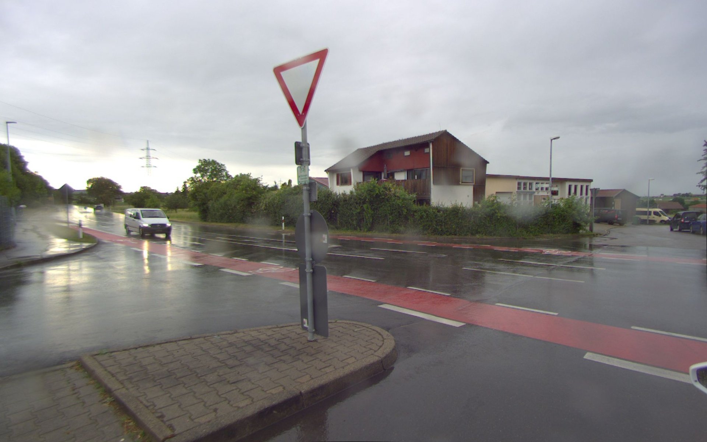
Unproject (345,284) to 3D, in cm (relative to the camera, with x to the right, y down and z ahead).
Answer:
(-24, 127, 790)

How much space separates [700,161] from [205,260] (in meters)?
79.8

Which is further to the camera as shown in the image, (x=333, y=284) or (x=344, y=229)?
(x=344, y=229)

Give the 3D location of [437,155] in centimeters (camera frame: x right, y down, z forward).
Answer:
(725, -583, 3240)

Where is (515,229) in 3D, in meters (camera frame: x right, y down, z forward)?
(9.94, 0.35, 22.63)

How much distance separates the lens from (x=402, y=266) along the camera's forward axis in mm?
24413

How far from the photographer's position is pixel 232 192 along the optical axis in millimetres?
39163

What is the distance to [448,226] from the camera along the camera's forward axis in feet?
75.2

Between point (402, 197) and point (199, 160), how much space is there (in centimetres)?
6291

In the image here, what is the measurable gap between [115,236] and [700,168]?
261 ft

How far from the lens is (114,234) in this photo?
2369cm

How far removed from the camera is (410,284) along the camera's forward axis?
25.7 feet

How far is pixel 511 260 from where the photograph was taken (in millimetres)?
22992

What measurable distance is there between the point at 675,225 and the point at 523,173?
13.7m

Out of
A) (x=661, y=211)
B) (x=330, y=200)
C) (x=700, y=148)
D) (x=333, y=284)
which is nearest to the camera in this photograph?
(x=333, y=284)

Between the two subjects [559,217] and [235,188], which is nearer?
[559,217]

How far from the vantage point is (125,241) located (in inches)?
734

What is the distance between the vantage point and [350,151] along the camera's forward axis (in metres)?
42.7

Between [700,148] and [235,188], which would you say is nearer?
[235,188]

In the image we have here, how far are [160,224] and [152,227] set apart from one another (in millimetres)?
581

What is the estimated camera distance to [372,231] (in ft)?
80.8

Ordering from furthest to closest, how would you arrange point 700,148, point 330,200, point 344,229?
1. point 700,148
2. point 330,200
3. point 344,229

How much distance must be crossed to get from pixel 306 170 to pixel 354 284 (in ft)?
14.4
